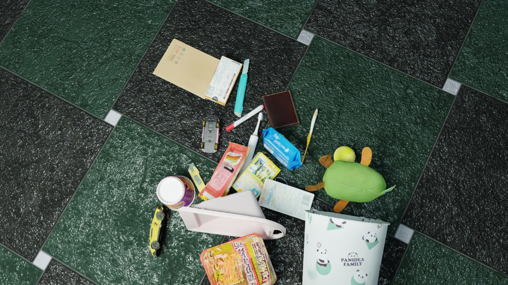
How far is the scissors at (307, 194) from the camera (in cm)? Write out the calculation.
Edge pixels: (274, 179), (312, 201)
Real span across the line of sight ≈ 13.8 cm
Span in the image = √((312 - 274)² + (201 - 179)²) = 44 px
Focal length ≈ 360 px
Distance from the camera = focal length × real span / span in the image = 360 × 13.8 / 44 = 112.9 cm
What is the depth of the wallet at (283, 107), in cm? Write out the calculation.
Edge pixels: (275, 93), (286, 127)
Real span across the line of sight ≈ 11.6 cm
Span in the image = √((286 - 275)² + (127 - 93)²) = 36 px
Distance from the camera = focal length × real span / span in the image = 360 × 11.6 / 36 = 116.0 cm
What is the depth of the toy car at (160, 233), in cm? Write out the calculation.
Edge pixels: (163, 205), (153, 256)
Real span across the line of sight ≈ 15.9 cm
Span in the image = √((163 - 153)² + (256 - 205)²) = 52 px
Distance from the camera = focal length × real span / span in the image = 360 × 15.9 / 52 = 110.1 cm
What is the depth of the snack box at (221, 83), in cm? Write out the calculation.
Edge pixels: (232, 59), (214, 101)
Real span across the line of sight ≈ 15.3 cm
Span in the image = √((232 - 214)² + (101 - 59)²) = 46 px
Distance from the camera = focal length × real span / span in the image = 360 × 15.3 / 46 = 119.7 cm
